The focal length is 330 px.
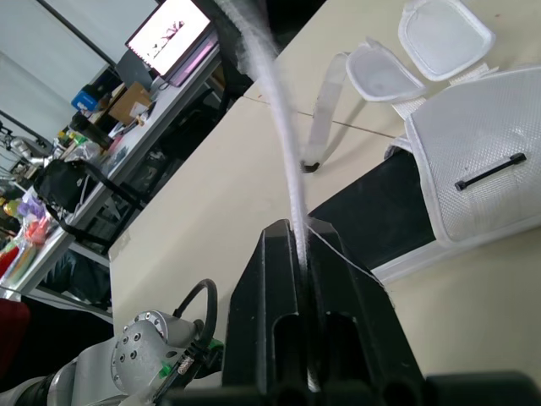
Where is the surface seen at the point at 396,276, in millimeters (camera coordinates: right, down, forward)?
(81, 47, 215)

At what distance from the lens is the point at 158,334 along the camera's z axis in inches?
9.70

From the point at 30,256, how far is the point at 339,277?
1401 millimetres

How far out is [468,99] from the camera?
0.685 feet

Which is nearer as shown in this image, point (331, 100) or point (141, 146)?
point (331, 100)

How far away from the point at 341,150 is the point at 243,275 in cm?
29.3

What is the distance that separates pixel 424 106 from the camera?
0.747ft

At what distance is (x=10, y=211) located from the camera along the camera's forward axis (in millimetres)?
1308

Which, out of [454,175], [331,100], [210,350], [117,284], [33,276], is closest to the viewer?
[454,175]

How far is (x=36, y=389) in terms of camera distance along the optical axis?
0.898 feet

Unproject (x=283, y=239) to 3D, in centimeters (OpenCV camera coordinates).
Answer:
(0.2, 0.8, 7.7)

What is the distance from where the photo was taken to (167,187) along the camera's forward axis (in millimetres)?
657

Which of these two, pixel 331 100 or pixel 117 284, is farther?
pixel 117 284

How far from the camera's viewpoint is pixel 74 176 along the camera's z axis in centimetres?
117.7

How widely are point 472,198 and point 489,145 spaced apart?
0.104 ft

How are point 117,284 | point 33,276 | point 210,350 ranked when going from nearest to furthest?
point 210,350, point 117,284, point 33,276

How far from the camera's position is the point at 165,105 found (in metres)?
1.246

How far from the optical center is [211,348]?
243 millimetres

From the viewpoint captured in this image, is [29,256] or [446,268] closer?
[446,268]

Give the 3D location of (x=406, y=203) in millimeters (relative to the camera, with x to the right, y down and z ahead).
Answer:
(91, -1, 225)

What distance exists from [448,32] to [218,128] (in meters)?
0.474

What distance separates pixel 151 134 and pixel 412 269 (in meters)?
1.167

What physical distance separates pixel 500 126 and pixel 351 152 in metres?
0.159
